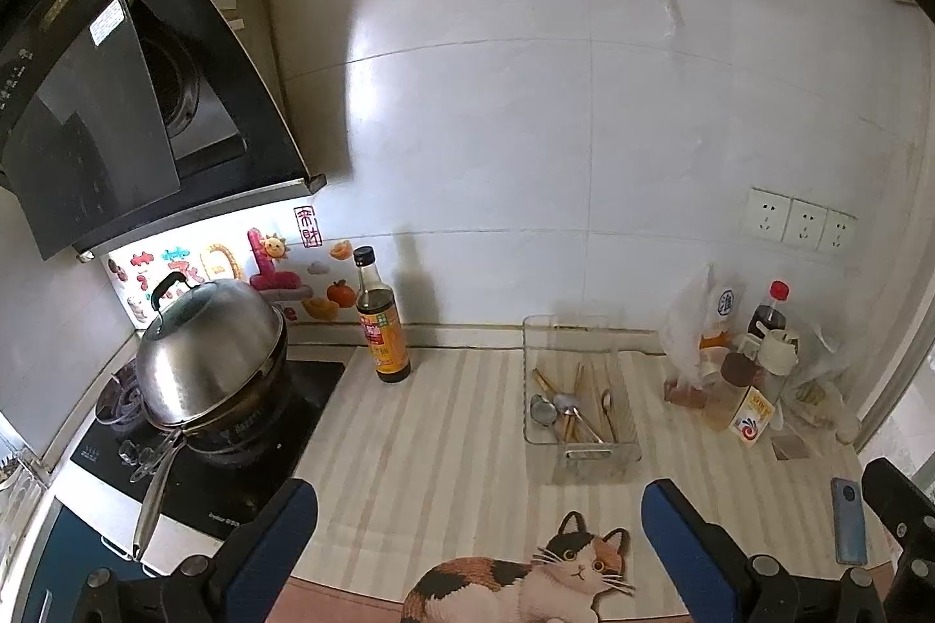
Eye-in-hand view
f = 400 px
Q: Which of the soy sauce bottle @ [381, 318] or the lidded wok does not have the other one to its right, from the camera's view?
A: the soy sauce bottle
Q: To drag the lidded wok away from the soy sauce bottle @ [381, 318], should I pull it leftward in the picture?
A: yes
